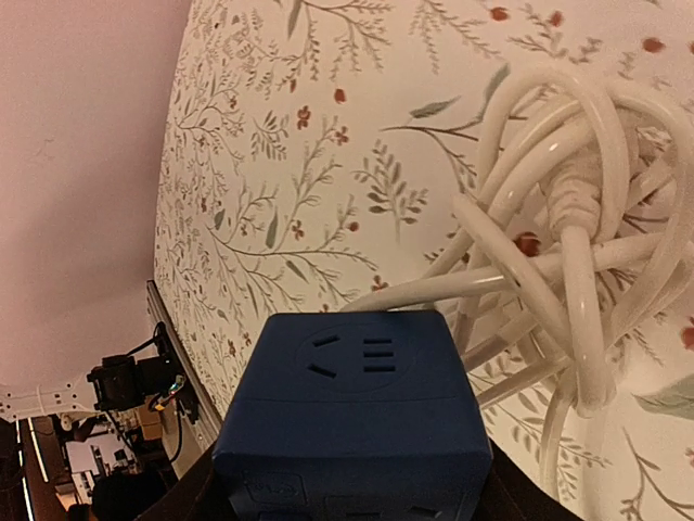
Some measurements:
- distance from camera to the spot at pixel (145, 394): 0.509 m
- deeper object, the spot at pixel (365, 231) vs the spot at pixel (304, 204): the spot at pixel (304, 204)
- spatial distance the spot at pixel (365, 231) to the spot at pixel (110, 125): 0.530 m
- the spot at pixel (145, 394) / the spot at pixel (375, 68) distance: 0.570 m
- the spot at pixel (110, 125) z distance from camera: 0.493 m
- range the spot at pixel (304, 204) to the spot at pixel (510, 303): 0.153 m
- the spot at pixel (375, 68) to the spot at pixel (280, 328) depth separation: 0.083 m
